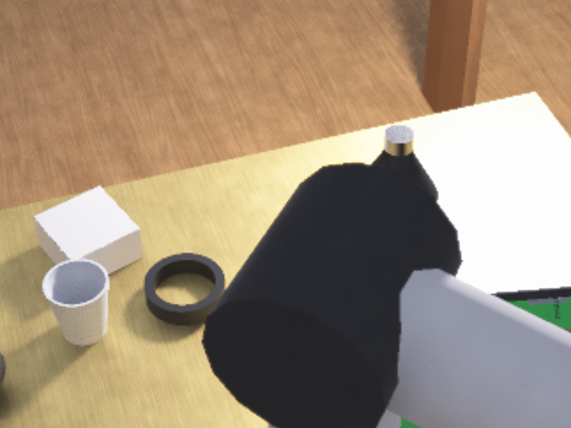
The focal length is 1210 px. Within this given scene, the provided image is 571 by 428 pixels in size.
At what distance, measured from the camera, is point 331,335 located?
1.757 feet

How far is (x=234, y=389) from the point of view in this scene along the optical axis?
59.7 cm

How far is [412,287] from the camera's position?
0.57m

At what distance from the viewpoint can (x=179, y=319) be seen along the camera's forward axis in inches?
56.56

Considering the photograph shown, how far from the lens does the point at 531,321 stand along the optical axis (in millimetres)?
571

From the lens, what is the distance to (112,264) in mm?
1501
